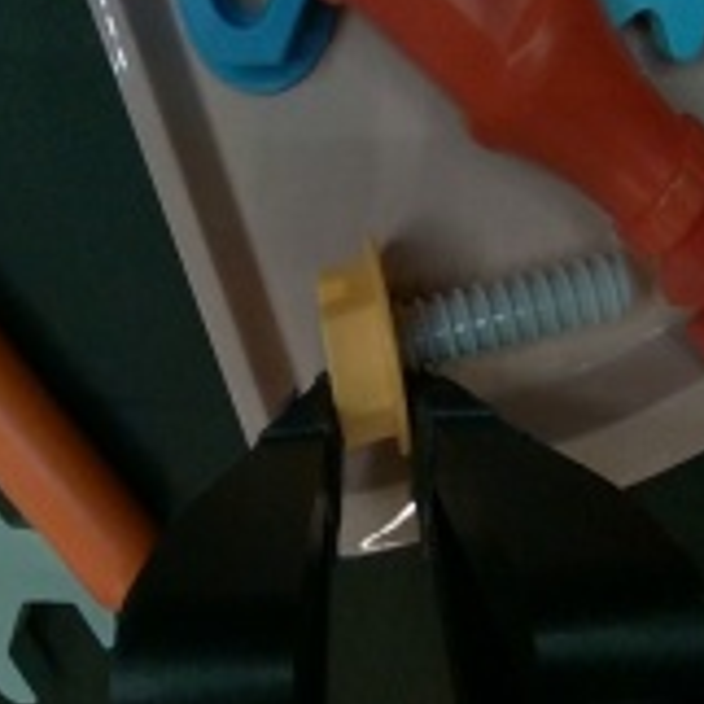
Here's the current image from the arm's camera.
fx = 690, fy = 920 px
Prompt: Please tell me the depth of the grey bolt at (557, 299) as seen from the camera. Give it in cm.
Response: 12.1 cm

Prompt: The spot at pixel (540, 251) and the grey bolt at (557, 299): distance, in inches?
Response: 0.4 in

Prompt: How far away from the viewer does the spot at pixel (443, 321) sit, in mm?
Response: 124 mm

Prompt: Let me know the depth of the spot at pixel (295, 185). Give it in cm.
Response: 12.9 cm

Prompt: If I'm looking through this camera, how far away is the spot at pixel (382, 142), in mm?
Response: 125 mm

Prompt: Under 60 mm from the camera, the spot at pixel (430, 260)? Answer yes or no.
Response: no

